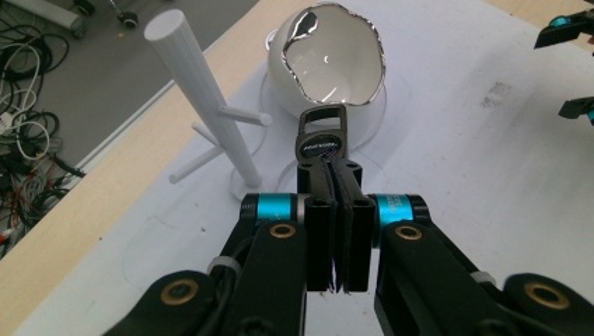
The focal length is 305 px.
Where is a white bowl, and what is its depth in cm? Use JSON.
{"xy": [332, 63], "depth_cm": 38.7}
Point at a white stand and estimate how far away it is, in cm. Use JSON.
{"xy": [203, 98], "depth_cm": 19.1}
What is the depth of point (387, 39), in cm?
44.4
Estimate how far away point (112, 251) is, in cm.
35.3
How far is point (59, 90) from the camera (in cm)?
120.8
